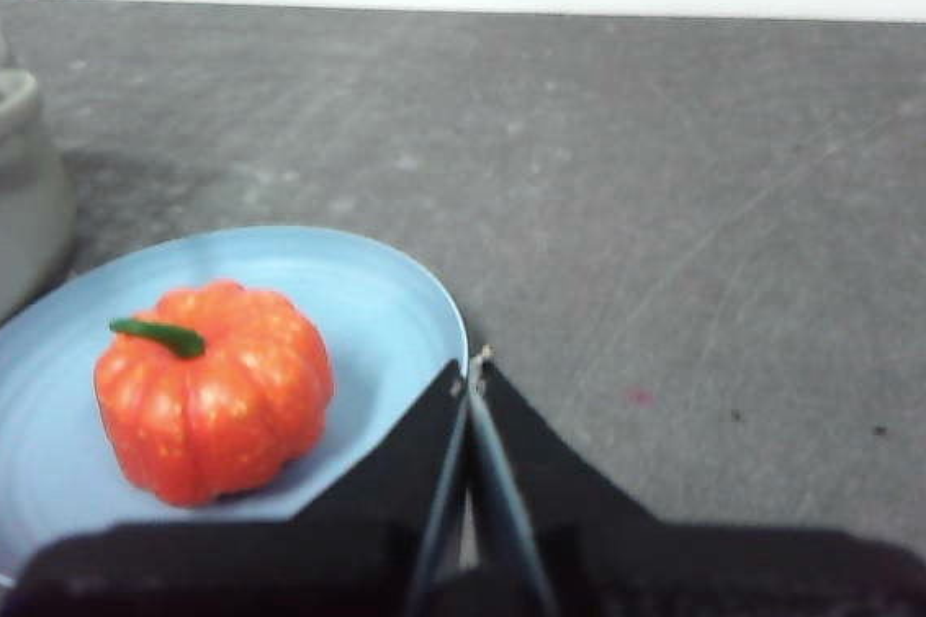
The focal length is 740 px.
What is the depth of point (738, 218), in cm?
40.9
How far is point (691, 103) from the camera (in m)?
0.538
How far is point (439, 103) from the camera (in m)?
0.558
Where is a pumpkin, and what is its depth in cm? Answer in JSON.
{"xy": [213, 388], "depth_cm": 24.0}
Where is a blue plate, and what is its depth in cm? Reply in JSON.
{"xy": [409, 298], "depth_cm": 34.0}
